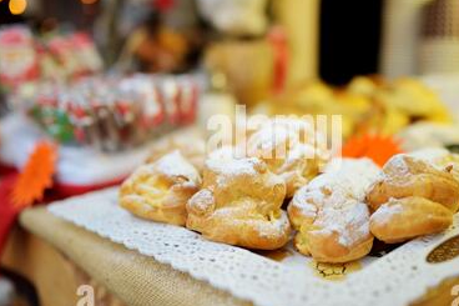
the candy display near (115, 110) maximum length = 25 centimetres.
